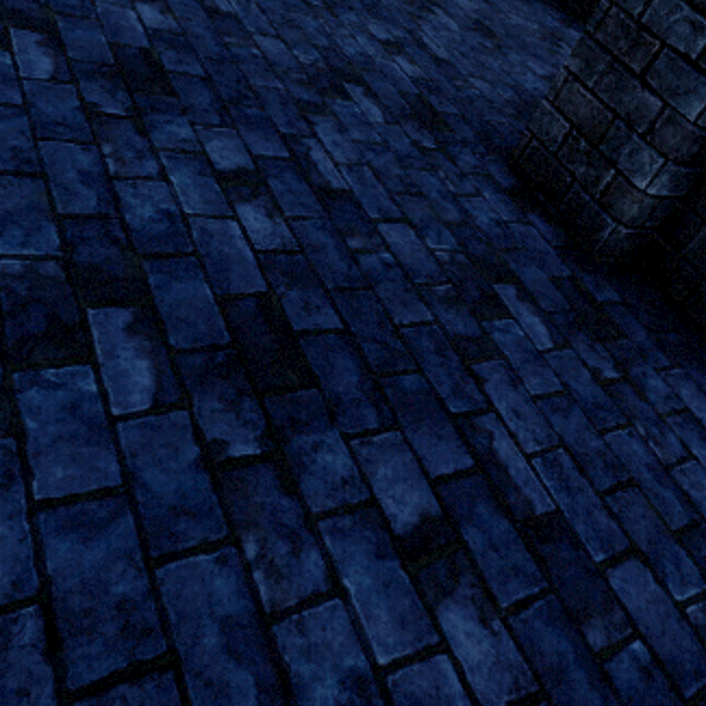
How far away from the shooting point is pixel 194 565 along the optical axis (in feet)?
5.28

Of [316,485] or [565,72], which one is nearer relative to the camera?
[316,485]

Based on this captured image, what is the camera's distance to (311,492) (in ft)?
5.99

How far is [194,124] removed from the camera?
274cm

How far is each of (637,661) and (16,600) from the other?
1.44 m

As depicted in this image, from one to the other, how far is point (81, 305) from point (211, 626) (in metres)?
0.91

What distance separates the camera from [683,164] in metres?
2.84

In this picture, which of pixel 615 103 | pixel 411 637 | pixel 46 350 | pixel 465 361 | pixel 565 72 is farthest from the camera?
pixel 565 72

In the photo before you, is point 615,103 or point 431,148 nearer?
point 615,103

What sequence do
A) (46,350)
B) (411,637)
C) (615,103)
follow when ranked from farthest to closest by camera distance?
(615,103), (46,350), (411,637)

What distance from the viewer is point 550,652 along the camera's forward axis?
1761mm

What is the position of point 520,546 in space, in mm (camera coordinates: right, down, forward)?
(465, 515, 1939)

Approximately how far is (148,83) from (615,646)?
258 cm

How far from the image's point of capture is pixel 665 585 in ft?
6.65

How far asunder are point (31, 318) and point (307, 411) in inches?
29.0

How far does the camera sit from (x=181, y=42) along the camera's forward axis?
316cm

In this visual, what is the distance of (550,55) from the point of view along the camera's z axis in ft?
17.9

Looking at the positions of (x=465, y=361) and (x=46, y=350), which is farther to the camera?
(x=465, y=361)

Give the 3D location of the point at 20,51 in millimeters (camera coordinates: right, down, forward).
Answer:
(-1230, -1143, 2646)

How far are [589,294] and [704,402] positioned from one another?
25.7 inches

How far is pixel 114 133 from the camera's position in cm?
251

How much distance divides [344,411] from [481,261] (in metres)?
1.11

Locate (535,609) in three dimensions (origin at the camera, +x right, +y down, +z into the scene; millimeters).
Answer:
(474, 638, 1826)
